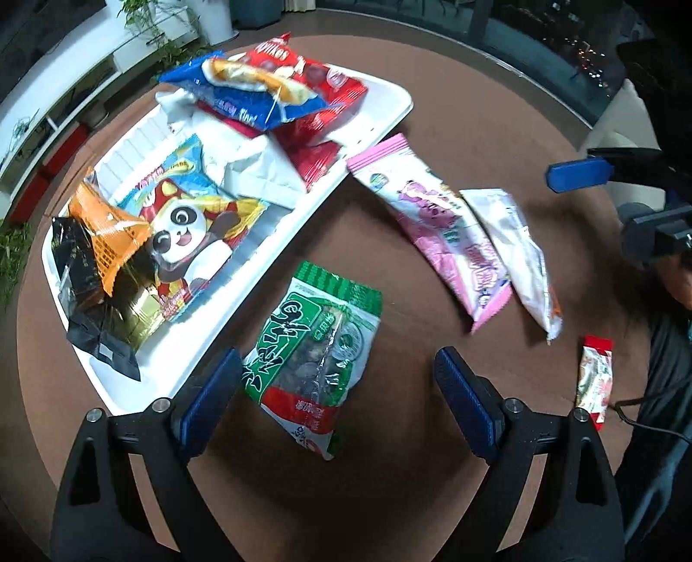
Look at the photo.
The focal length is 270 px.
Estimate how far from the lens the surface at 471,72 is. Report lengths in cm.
25.4 centimetres.
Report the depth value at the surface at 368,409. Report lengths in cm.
14.3 centimetres.
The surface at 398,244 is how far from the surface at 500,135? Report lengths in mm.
179 millimetres.
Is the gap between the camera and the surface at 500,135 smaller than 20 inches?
Yes.
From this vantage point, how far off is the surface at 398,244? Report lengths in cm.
17.5 centimetres.
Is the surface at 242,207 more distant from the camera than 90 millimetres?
Yes.
